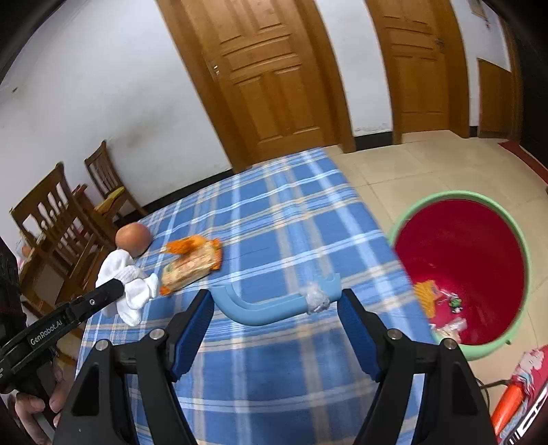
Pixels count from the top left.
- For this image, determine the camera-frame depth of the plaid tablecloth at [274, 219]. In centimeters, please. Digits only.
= 30
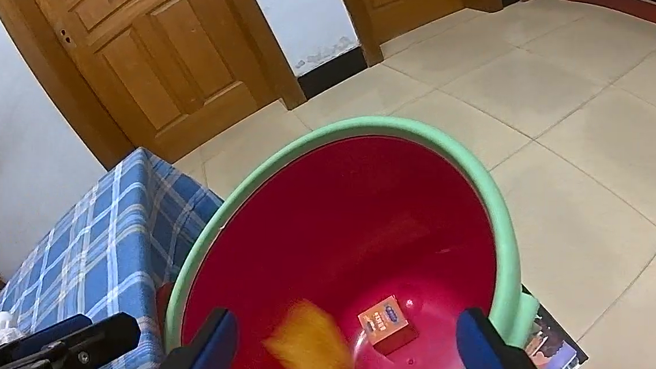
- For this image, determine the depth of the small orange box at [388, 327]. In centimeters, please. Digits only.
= 38
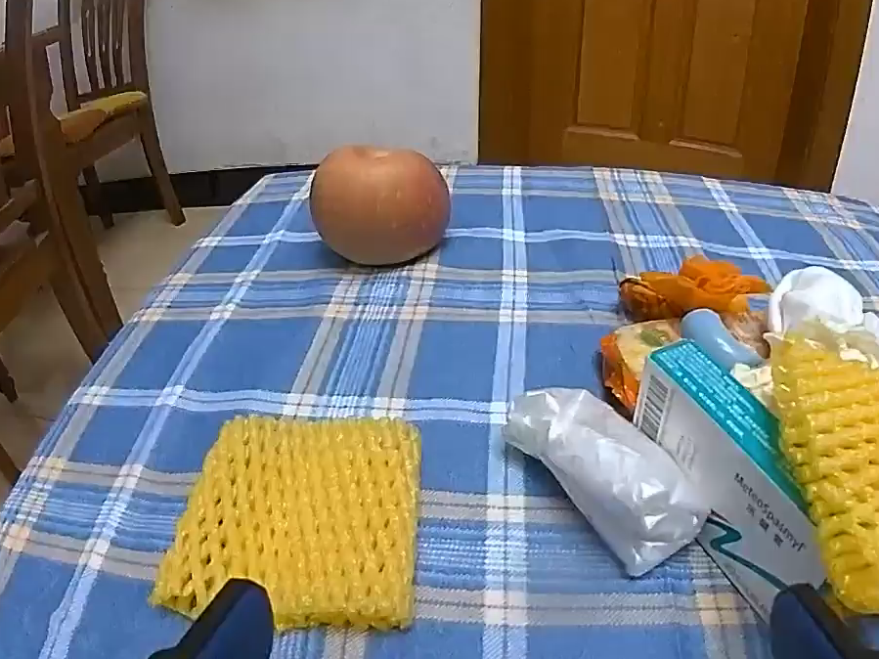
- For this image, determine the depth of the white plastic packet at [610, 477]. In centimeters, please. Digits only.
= 18
